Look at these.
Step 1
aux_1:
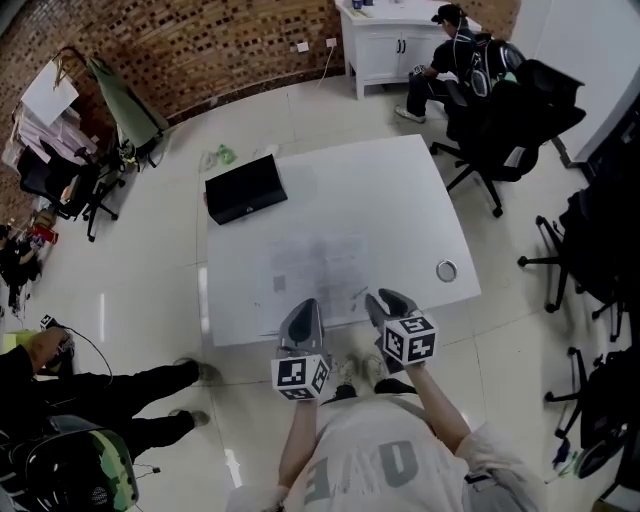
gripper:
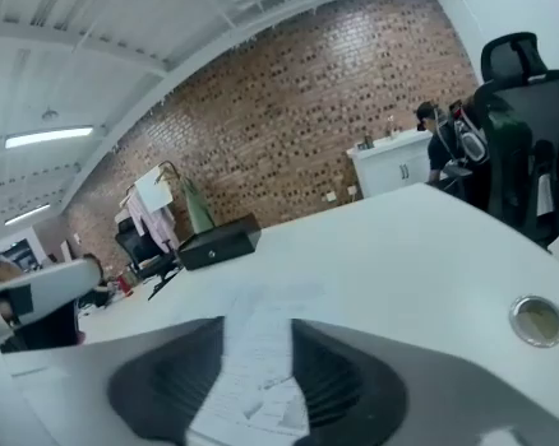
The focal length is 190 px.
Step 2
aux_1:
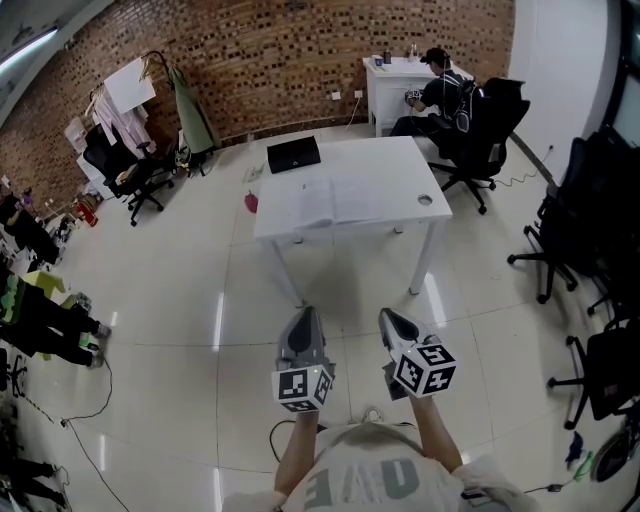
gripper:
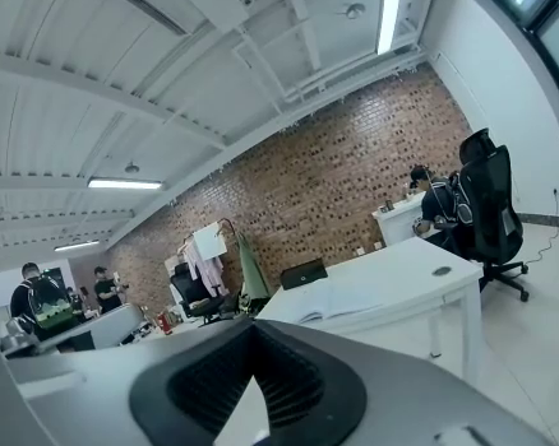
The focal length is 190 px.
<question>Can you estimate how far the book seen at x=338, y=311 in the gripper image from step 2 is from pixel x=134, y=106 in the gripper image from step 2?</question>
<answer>Around 233.4 cm.</answer>
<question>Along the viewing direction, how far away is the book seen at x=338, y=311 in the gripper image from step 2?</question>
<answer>Maybe 56.5 cm.</answer>
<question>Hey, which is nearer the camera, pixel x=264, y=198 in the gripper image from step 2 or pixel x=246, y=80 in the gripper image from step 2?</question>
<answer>Pixel x=246, y=80 in the gripper image from step 2 is the nearer one.</answer>
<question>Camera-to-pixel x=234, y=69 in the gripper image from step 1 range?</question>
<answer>Somewhere near 180.4 cm.</answer>
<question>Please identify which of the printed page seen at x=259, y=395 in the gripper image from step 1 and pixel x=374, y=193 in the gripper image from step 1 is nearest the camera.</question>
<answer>The printed page seen at x=259, y=395 in the gripper image from step 1 is closer.</answer>
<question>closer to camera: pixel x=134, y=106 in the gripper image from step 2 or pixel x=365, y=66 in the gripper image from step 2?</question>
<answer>It looks like pixel x=134, y=106 in the gripper image from step 2 is nearer.</answer>
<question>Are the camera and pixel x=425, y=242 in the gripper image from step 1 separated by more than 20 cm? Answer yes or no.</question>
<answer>yes</answer>
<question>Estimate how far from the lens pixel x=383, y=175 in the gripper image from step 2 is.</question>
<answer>237.6 cm or so.</answer>
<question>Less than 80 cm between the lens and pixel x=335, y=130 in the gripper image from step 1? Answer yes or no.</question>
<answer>no</answer>
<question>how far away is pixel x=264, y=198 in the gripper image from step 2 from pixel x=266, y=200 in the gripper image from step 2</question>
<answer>Best guess: 4.4 cm.</answer>
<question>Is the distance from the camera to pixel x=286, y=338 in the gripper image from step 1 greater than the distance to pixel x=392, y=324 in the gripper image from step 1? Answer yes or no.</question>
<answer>yes</answer>
